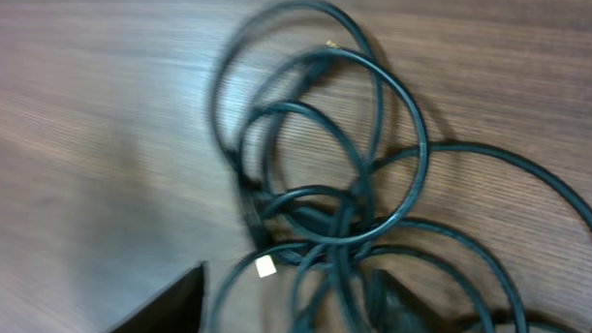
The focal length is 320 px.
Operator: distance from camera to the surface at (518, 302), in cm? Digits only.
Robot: 16.4
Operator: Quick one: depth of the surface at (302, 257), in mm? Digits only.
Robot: 203
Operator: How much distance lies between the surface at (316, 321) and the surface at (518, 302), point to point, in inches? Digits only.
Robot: 4.5
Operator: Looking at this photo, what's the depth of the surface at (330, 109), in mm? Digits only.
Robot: 200
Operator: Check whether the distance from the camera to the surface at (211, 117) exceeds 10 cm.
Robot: yes
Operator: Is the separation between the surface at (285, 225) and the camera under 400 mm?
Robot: yes
